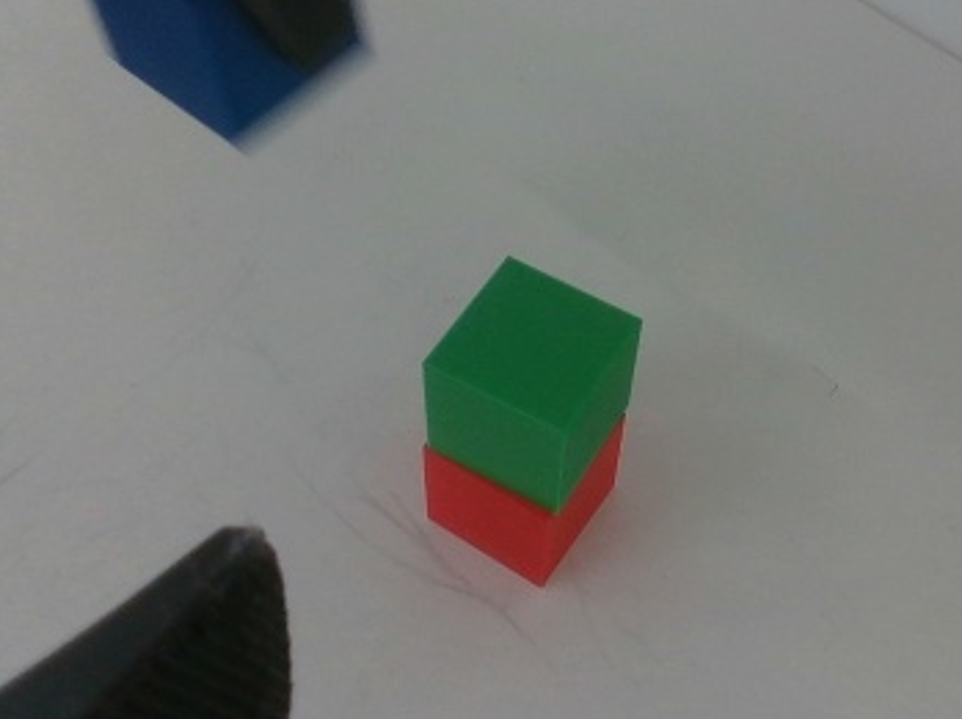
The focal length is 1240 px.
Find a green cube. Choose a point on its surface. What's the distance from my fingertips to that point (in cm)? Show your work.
Where the fingertips would meet: pixel (672, 610), depth ≈ 11.9 cm
Green cube: pixel (533, 353), depth ≈ 38.4 cm
Ahead = object depth - fingertip depth = 38.4 - 11.9 = 26.5 cm
Right of the fingertips ≈ -2.8 cm
Down from the fingertips ≈ -0.8 cm
Distance = √(ahead² + right² + down²) = √(26.5² + (-2.8)² + (-0.8)²) = 26.7 cm
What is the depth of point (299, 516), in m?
0.448
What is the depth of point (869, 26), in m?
0.640
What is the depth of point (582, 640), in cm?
43.0
